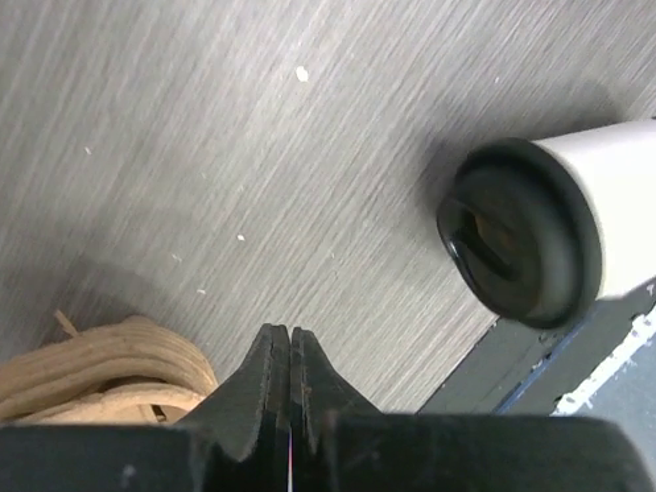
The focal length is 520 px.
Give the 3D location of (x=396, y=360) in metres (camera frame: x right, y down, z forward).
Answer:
(0.042, 0.071, 0.319)

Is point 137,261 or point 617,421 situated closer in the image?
point 137,261

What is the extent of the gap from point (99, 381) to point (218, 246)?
0.293 ft

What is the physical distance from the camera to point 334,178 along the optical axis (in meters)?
0.253

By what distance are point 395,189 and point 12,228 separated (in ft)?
0.586

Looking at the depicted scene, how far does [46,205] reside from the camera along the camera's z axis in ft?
0.713

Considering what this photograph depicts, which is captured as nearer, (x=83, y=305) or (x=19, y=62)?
(x=19, y=62)

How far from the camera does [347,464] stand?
0.108 ft

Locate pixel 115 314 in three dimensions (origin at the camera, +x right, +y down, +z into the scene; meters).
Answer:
(-0.105, 0.034, 0.249)

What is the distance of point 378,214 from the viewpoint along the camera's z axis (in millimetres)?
269

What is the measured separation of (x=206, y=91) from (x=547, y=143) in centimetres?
14.3

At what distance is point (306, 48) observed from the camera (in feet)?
0.731

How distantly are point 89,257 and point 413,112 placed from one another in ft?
0.544

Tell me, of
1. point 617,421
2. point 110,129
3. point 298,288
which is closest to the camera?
point 110,129

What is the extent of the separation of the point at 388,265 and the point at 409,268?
13 mm

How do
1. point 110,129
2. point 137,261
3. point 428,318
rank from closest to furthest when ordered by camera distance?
point 110,129, point 137,261, point 428,318

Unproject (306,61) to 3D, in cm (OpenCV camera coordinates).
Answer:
(-0.9, -7.9, 22.5)

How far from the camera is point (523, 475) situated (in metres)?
0.033

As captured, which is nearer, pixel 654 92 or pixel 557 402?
pixel 654 92

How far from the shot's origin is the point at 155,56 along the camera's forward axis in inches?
8.11

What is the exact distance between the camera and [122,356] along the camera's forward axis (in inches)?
7.55

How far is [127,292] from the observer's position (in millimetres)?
246

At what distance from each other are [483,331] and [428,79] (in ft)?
0.539
